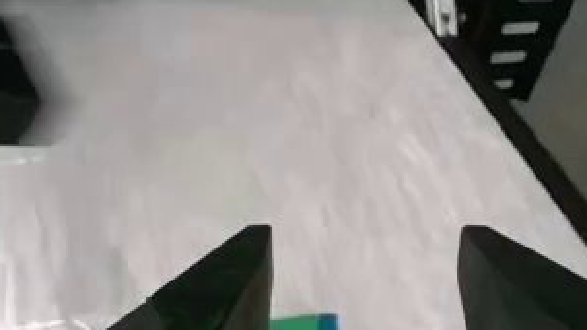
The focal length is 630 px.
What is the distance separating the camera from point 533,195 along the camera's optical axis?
448mm

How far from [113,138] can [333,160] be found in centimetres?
15.7

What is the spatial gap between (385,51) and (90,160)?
0.900ft

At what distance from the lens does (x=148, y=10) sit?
0.565m

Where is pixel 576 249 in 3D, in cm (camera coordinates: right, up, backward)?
(18.6, -5.6, -41.6)

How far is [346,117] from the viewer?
488mm

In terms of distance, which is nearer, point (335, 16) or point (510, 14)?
point (335, 16)

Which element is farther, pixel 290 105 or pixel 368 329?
pixel 290 105

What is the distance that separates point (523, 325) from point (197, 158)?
37.6cm

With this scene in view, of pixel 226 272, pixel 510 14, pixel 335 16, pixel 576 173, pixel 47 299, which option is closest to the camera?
pixel 226 272

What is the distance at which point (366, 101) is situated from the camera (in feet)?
1.654

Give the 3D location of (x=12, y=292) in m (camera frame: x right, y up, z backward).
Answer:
(-0.158, -0.071, -0.353)

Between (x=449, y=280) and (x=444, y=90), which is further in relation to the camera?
(x=444, y=90)

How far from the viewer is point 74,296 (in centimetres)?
35.5

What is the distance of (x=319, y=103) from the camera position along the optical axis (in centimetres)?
49.6

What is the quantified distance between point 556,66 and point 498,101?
1578 millimetres

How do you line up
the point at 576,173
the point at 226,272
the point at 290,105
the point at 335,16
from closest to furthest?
1. the point at 226,272
2. the point at 290,105
3. the point at 335,16
4. the point at 576,173

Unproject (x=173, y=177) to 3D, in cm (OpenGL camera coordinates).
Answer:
(-8.1, -0.8, -42.6)

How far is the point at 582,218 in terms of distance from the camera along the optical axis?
17.12 inches

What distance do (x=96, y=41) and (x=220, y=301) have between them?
1.601 feet

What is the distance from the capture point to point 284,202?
421mm

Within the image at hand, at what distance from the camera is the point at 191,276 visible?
85 mm

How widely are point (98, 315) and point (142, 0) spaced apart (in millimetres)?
328
